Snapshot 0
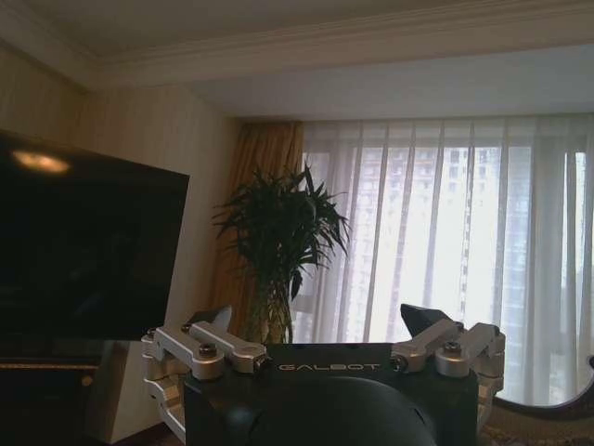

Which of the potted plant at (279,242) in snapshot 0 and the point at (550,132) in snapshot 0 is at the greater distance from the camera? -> the point at (550,132) in snapshot 0
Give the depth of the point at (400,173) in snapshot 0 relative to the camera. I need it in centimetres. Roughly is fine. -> 254 cm
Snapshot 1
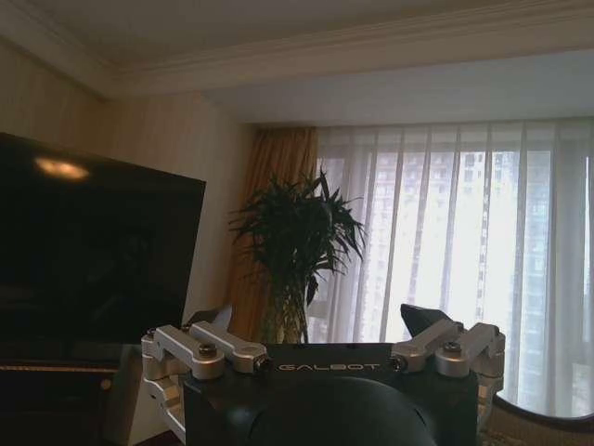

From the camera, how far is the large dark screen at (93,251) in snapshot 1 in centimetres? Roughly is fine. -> 181 cm
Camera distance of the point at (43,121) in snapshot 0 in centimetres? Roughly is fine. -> 227 cm
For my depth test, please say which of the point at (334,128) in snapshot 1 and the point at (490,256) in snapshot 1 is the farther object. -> the point at (334,128) in snapshot 1
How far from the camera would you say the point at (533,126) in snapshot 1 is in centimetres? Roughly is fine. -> 230 cm
